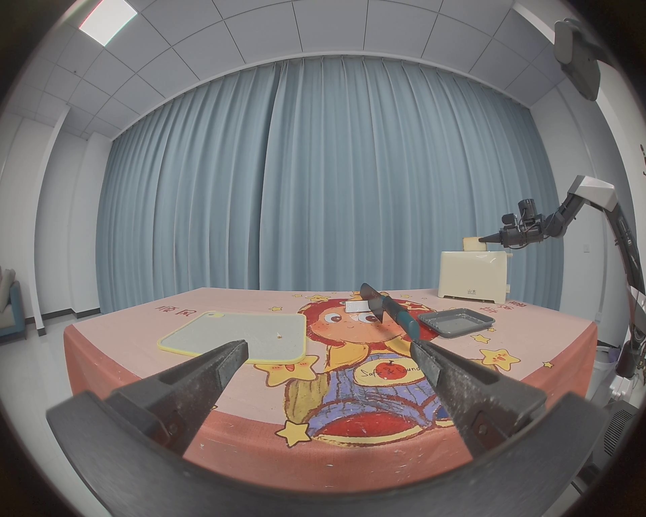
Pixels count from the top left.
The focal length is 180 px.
### Give me the range from the camera to the surface at (380,308). Report lengths in centimetres. Answer in JSON.
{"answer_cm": 35.1}

### How far does the camera sit from the surface at (357,416), in centimetres? Answer in JSON.
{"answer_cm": 12.6}

### What is the depth separation between the surface at (394,315) and the surface at (251,186), the farther of the two, in centimetres? Answer in JSON.
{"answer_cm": 87.6}

### Given the surface at (217,340) and the surface at (349,365), return the one farther from the camera. Answer in JSON.
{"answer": "surface at (217,340)"}

